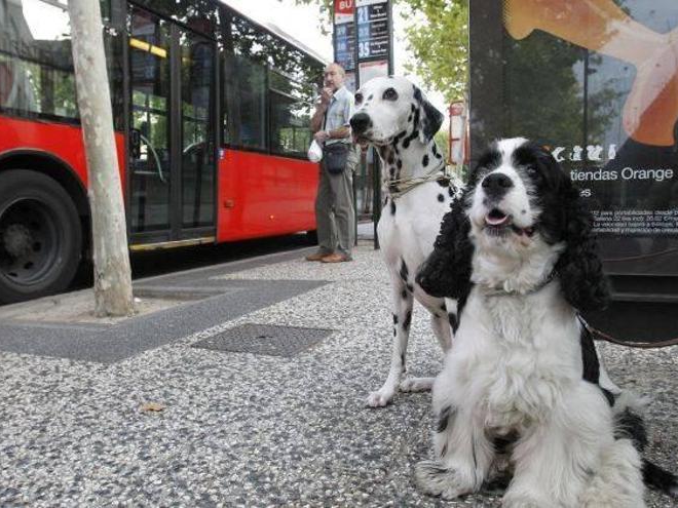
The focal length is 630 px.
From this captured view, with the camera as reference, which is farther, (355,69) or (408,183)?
(355,69)

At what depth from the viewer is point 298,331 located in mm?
4572

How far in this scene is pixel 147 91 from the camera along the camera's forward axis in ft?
24.2

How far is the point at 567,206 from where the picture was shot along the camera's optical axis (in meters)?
1.99

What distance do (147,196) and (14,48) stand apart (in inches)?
87.6

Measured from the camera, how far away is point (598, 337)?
8.99 feet

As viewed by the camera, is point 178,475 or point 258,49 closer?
point 178,475

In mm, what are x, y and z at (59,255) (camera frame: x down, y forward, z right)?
(10, 6291, -2862)

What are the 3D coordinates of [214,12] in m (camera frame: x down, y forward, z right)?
(-3.30, 8.53, -1.71)

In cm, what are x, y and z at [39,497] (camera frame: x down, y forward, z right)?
(85, 215, -105)

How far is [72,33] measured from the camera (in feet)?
16.0

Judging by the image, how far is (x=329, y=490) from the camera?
2.20 meters

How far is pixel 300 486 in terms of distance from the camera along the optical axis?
2217 mm

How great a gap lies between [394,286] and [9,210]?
4.49 meters

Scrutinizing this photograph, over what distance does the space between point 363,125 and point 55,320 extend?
331 centimetres

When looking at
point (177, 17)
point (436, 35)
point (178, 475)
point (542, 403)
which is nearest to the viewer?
point (542, 403)

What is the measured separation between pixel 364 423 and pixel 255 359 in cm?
121

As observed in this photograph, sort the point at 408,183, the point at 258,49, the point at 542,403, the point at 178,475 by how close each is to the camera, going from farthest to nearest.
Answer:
the point at 258,49, the point at 408,183, the point at 178,475, the point at 542,403

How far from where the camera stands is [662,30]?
2.50 m

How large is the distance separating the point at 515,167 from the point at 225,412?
5.78 ft

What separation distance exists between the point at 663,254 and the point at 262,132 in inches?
308

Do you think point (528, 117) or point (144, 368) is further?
point (144, 368)

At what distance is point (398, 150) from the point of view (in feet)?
10.0
